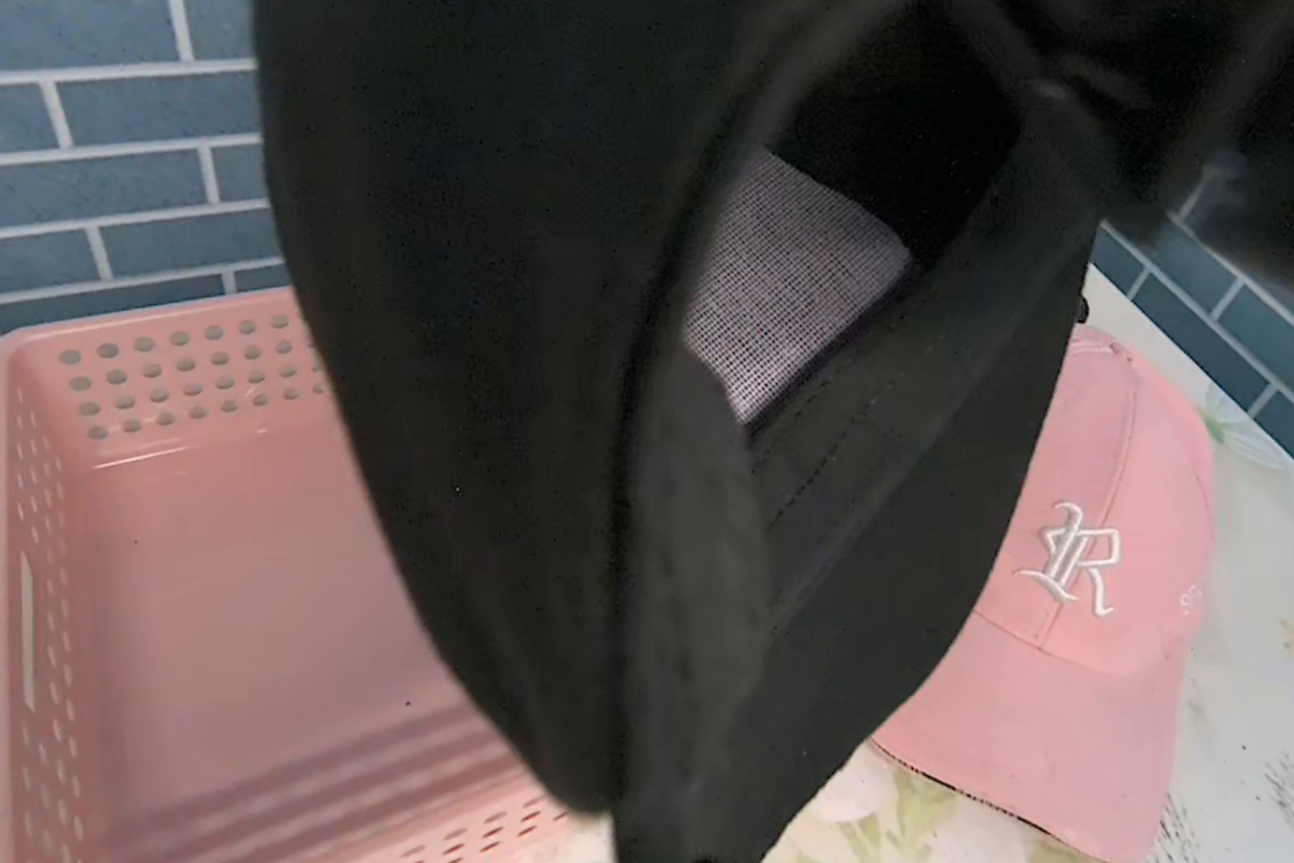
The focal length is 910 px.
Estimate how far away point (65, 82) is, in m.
0.445
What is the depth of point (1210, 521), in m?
0.443
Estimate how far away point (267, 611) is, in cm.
41.3
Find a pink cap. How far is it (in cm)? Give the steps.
Position in the image: (1039, 718)
Edges: (1004, 809), (1197, 416)
Size in the image = √((1197 − 1004)² + (809 − 416)²) = 438 px
True size ≈ 20.4 cm
Depth = focal length × true size ÷ size in the image = 910 × 20.4 ÷ 438 = 42.4 cm
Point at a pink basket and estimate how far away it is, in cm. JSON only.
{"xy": [243, 768], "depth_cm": 36.8}
